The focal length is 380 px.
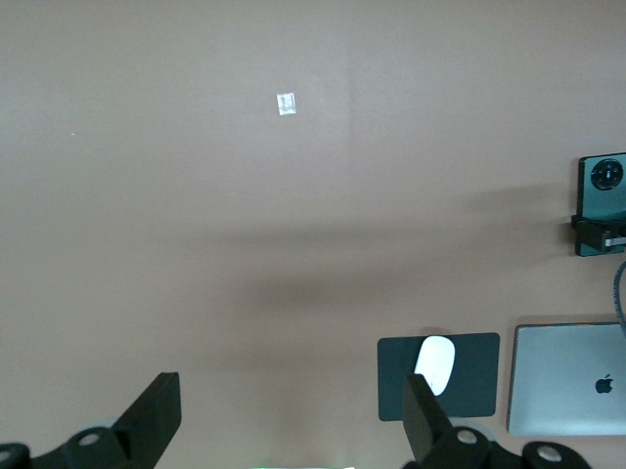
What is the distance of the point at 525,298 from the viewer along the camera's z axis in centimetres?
61.9

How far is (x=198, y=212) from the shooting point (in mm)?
591

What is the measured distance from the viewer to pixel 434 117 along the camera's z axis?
0.557 meters

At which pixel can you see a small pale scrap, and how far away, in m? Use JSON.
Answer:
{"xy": [286, 103], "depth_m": 0.554}

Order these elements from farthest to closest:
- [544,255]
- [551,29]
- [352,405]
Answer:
[352,405] → [544,255] → [551,29]

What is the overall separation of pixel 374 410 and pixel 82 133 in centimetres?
65.6

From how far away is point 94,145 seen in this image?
569mm

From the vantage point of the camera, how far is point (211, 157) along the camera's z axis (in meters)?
0.573

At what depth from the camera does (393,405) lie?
662mm

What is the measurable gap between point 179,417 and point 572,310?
674mm

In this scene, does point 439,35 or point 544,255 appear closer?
point 439,35

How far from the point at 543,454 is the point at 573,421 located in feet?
2.430

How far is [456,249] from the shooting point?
1.974 ft

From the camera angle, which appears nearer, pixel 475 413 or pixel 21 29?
pixel 21 29

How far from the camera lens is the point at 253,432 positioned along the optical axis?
67.9 centimetres

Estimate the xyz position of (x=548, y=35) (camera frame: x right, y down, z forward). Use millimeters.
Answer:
(328, -287, 530)

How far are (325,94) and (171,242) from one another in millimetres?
330

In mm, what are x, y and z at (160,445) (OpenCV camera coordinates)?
(-55, 73, 133)
